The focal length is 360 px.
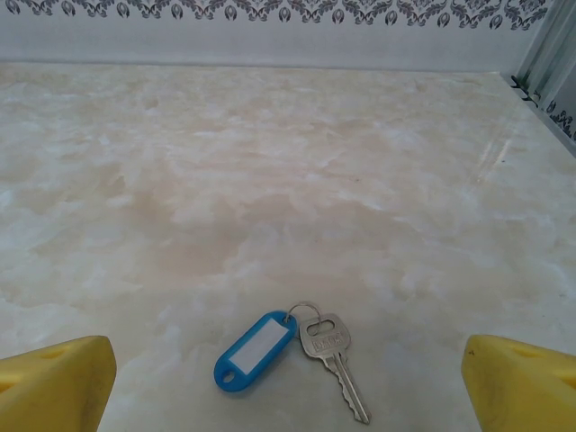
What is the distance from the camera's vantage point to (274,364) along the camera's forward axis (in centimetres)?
17.2

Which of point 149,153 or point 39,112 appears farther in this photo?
point 39,112

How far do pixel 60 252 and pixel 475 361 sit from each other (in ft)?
0.737

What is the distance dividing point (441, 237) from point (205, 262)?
0.152 metres

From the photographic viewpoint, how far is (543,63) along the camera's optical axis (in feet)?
1.347

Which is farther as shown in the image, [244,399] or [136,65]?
[136,65]

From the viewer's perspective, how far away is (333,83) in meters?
0.372

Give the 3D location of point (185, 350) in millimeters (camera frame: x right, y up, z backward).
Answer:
(-51, -65, -175)

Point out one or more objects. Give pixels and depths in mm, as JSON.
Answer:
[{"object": "lone silvery key", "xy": [331, 353], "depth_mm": 176}, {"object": "blue tag", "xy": [256, 350], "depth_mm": 171}]

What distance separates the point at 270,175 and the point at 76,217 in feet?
0.446

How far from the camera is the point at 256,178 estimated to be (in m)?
0.265

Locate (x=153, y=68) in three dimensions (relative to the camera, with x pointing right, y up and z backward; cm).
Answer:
(-14.7, 16.5, -38.3)

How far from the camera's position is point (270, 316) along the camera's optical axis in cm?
18.6

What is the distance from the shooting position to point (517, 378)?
0.073 m

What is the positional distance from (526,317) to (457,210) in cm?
8.3

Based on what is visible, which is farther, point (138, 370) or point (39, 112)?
point (39, 112)

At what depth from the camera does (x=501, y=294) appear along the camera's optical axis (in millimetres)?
203

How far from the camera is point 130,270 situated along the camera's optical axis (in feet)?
0.678
